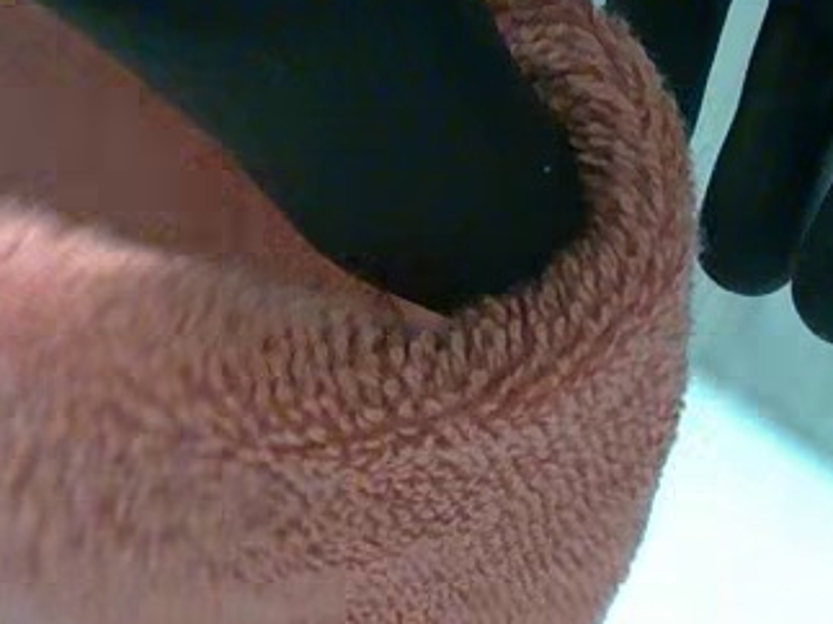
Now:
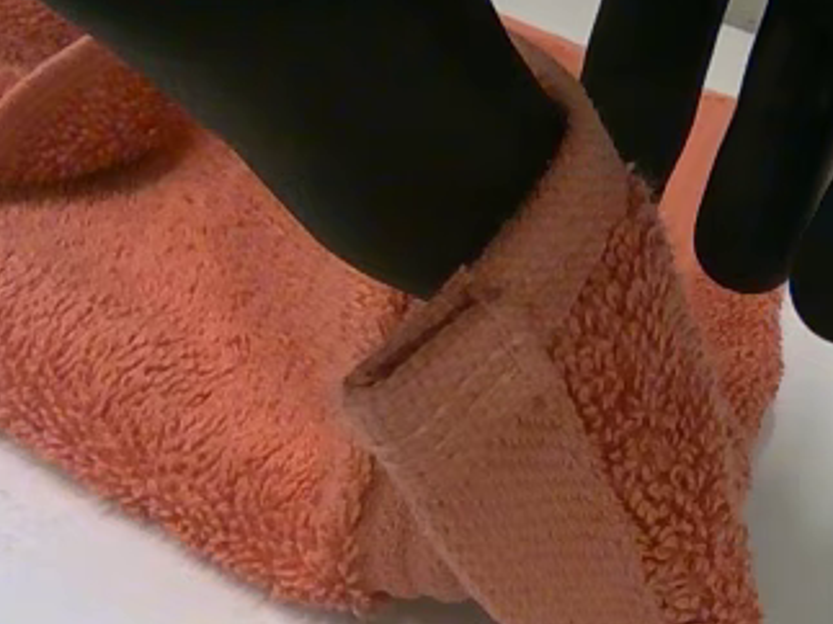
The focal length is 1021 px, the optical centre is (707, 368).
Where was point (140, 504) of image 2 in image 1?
out of view
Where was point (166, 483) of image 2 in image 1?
out of view
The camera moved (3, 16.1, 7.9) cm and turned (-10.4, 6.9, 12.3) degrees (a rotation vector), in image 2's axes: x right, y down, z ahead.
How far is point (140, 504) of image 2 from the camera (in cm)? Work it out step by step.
In image 1: out of view, so can't triangulate
Estimated depth ≈ 15.0 cm
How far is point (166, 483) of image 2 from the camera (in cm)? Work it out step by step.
In image 1: out of view, so can't triangulate
Estimated depth ≈ 15.0 cm
